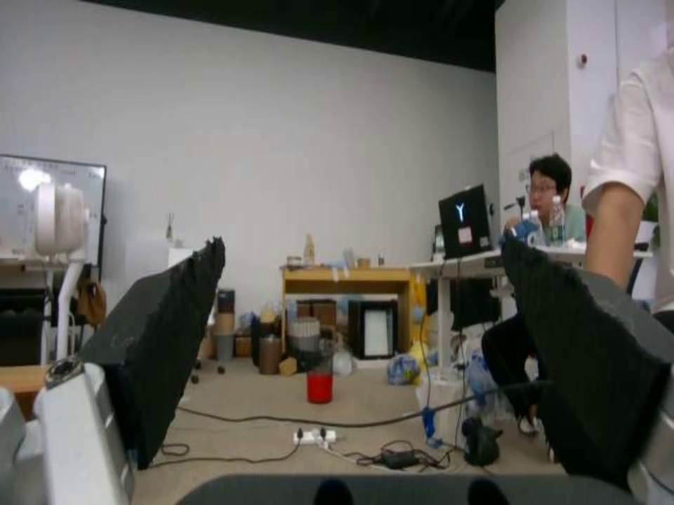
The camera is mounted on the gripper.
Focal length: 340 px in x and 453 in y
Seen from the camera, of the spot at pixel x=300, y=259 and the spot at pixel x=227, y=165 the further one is the spot at pixel x=227, y=165.
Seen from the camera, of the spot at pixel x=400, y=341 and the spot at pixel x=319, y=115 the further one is the spot at pixel x=319, y=115.
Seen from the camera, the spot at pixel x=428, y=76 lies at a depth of 16.8 feet.
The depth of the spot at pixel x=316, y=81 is 15.4 feet.
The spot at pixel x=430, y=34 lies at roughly 17.1 feet from the camera.
